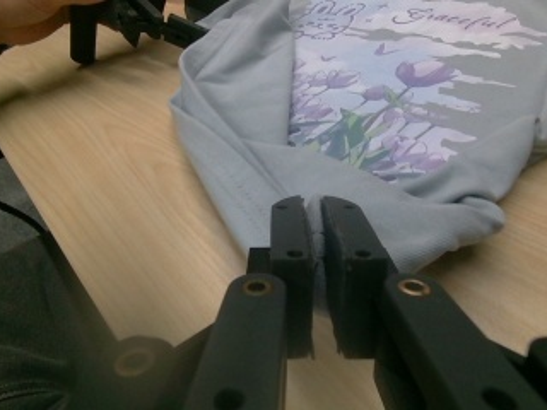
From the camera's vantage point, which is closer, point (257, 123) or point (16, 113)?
point (257, 123)

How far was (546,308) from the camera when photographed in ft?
0.402

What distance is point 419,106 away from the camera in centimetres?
20.8

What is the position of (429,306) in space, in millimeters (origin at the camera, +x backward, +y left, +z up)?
(-64, -27, -18)

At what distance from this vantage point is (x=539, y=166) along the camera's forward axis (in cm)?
16.2

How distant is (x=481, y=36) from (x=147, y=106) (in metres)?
0.242

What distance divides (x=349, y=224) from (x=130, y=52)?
1.211 feet

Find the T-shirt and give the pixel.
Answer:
(395, 212)

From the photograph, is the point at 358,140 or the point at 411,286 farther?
the point at 358,140

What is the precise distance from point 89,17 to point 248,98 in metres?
0.211

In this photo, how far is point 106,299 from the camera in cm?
16.8

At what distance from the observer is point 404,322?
0.200ft

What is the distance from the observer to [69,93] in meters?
0.342

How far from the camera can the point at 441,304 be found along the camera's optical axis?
0.212 feet

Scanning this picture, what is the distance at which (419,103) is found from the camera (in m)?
0.211

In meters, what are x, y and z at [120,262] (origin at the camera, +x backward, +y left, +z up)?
(-0.182, 0.074, -0.028)

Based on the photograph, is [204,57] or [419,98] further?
[204,57]

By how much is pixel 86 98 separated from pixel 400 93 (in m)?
0.263
